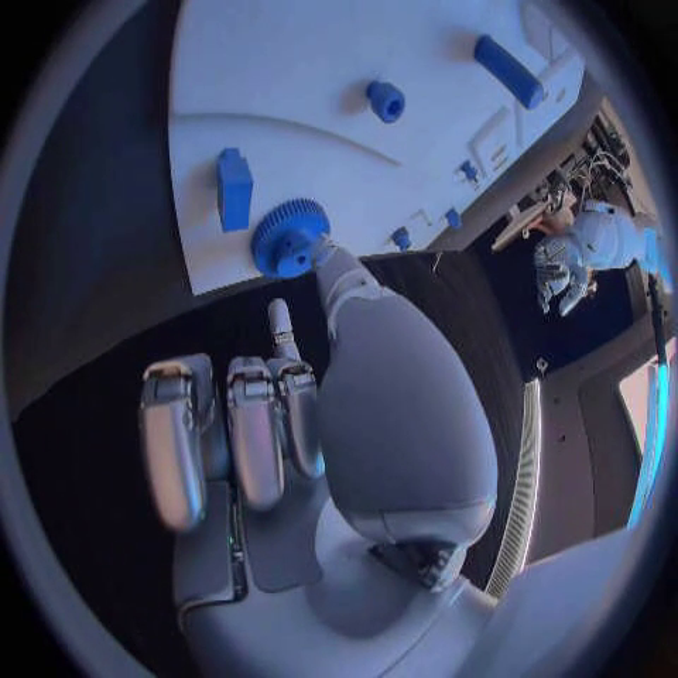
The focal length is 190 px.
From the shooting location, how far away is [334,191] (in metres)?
0.12

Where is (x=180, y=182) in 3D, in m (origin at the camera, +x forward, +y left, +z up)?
(0.058, 0.069, 0.056)

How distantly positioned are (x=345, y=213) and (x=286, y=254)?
66 millimetres

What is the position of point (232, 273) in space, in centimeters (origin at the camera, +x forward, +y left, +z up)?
(13.4, 7.9, 4.1)

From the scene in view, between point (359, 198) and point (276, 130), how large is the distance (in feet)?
0.29

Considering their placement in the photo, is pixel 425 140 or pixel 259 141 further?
pixel 425 140

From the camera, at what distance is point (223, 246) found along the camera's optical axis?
4.24 inches

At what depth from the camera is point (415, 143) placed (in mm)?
105

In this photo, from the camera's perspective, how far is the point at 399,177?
0.14m

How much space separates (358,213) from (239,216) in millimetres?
118

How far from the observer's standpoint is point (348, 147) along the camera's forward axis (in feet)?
0.30

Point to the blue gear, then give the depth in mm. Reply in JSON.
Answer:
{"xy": [288, 235], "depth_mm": 114}

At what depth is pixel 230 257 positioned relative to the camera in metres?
0.12

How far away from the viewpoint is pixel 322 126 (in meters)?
0.07

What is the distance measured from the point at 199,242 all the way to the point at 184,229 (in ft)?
0.04

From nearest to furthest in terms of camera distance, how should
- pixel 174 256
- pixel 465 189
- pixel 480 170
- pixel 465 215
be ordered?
pixel 174 256 < pixel 480 170 < pixel 465 189 < pixel 465 215

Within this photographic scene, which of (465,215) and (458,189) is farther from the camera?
(465,215)

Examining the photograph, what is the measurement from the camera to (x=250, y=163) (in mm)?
73
